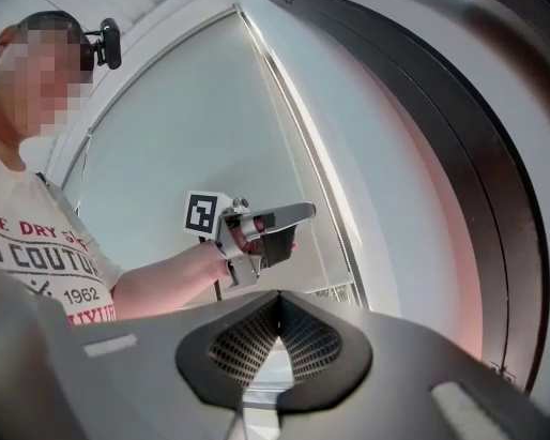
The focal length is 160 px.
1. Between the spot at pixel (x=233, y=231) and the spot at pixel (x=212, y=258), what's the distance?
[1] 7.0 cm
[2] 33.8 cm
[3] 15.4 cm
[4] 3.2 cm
1
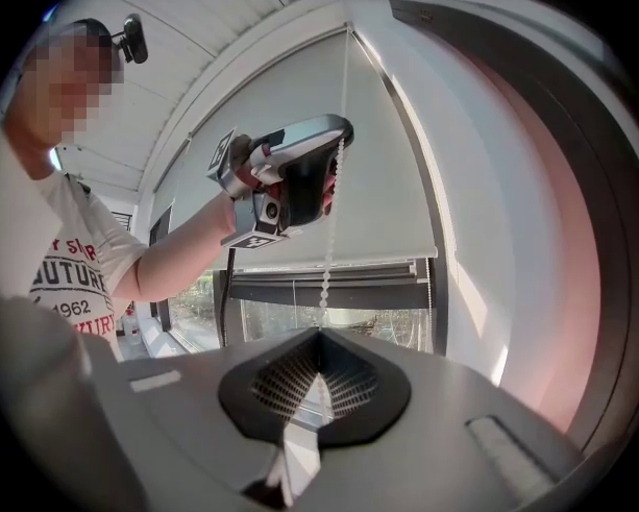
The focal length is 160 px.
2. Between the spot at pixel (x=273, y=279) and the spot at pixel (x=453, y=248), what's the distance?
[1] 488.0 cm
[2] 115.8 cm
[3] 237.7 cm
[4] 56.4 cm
4
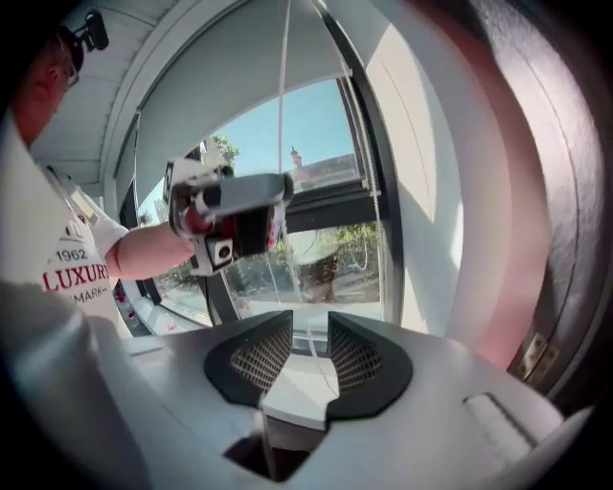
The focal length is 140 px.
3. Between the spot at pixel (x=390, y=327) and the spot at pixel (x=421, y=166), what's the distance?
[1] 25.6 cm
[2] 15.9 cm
1
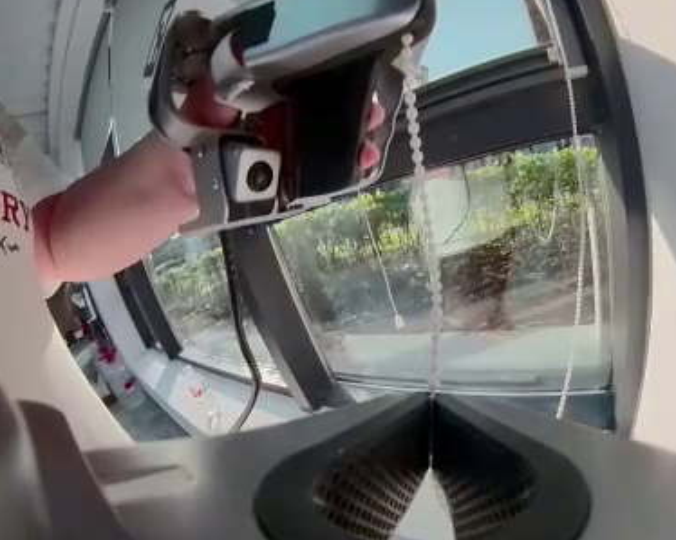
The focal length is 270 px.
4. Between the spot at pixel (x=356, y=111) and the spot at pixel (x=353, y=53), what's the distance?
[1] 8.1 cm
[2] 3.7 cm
2
